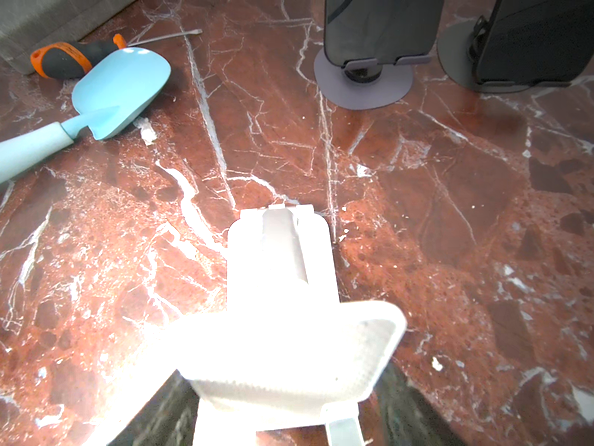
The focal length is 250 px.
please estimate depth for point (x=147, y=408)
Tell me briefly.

The camera is separated from point (x=147, y=408) by 2.6 inches.

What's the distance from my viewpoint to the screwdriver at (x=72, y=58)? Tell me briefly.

The screwdriver at (x=72, y=58) is at a depth of 8.5 inches.

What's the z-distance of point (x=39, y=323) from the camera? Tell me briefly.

Seen from the camera, point (x=39, y=323) lies at a depth of 6.1 inches.

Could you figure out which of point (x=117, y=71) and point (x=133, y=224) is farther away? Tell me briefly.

Of point (x=117, y=71) and point (x=133, y=224), the camera is farther from point (x=117, y=71).

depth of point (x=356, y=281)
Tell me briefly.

From the viewpoint of this photo, point (x=356, y=281) is 6.4 inches away.

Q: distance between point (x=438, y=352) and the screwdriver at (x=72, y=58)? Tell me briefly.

The screwdriver at (x=72, y=58) lies at a distance from point (x=438, y=352) of about 14.1 inches.

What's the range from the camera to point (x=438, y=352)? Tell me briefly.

The estimated depth of point (x=438, y=352) from the camera is 5.8 inches.

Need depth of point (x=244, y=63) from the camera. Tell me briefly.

Seen from the camera, point (x=244, y=63) lies at a depth of 9.3 inches.

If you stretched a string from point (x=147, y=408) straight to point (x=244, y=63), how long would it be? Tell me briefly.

The distance separating point (x=147, y=408) and point (x=244, y=63) is roughly 10.0 inches.

